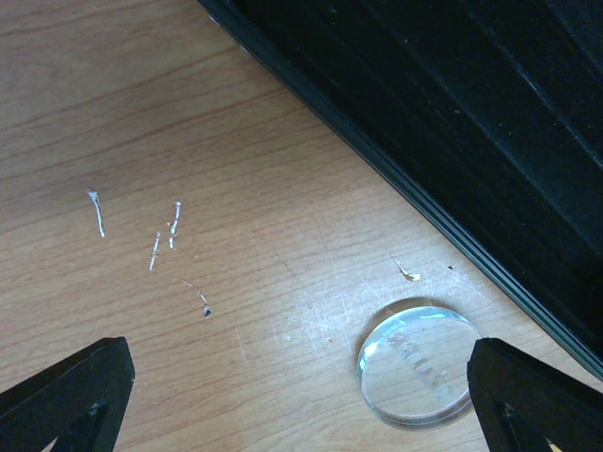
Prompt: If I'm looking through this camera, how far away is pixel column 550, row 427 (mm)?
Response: ~65 mm

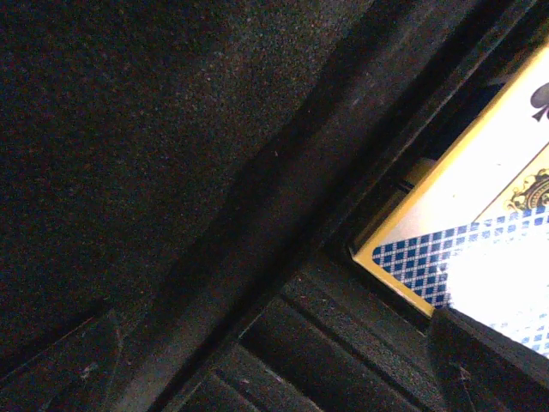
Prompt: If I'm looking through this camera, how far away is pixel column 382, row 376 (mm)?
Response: ~123 mm

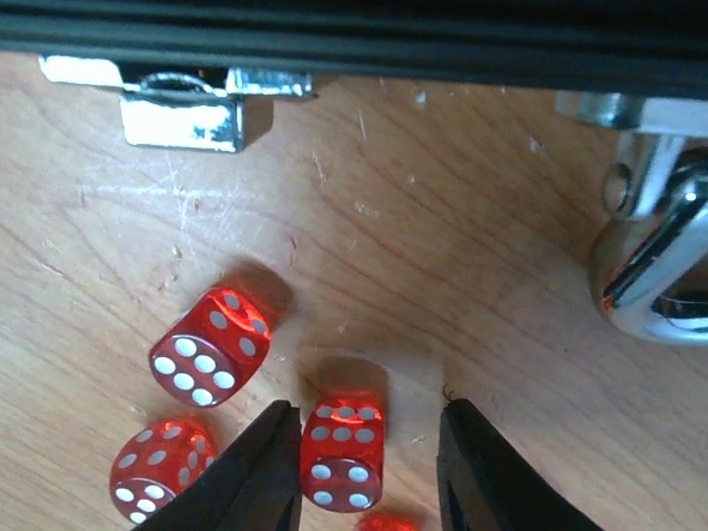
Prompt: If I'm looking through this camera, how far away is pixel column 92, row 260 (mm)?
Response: ~92 mm

